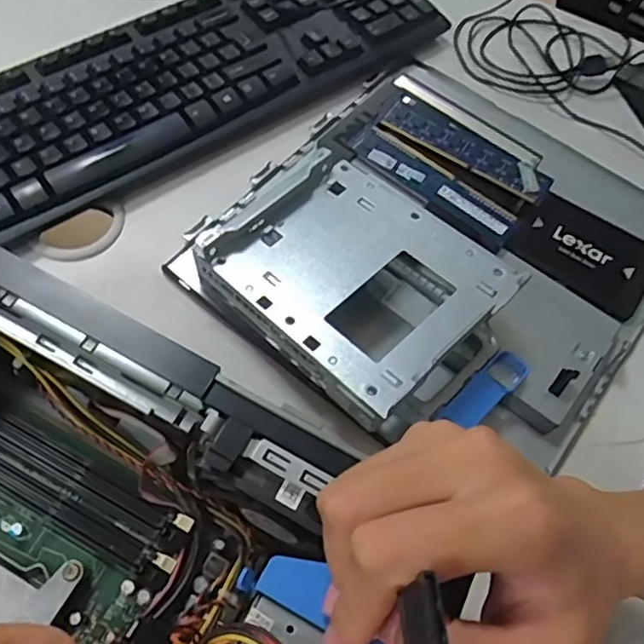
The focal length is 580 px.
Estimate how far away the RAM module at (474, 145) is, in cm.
42.7
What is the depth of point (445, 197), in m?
0.409
